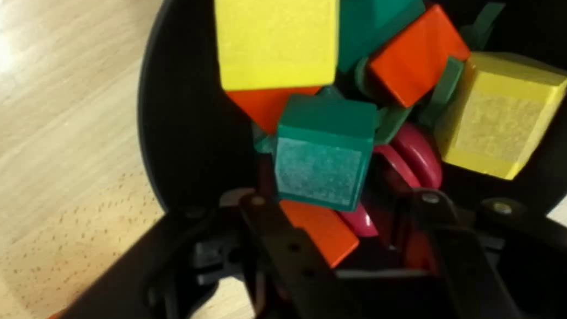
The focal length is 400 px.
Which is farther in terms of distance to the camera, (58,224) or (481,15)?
(58,224)

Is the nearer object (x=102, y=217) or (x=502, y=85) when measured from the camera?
(x=502, y=85)

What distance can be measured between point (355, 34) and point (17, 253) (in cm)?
22.5

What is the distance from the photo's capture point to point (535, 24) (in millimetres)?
156

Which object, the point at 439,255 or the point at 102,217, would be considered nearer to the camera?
the point at 439,255

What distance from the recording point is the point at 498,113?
0.150m

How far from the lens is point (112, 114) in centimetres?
19.5

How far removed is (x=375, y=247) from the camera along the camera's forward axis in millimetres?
194

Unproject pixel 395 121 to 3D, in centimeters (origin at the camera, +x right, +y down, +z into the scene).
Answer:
(4.5, -1.5, 16.5)

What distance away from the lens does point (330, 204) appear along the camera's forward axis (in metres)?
0.150

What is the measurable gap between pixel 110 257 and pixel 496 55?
0.227 m

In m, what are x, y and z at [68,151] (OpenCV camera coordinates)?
(-0.112, -0.004, 0.202)

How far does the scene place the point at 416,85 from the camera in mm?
163

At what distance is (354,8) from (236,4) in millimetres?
52

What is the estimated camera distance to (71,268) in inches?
9.44

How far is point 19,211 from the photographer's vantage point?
8.50 inches

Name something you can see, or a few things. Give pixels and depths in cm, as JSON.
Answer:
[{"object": "green block", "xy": [322, 153], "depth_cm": 14.0}]

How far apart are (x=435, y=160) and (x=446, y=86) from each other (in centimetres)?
3.1
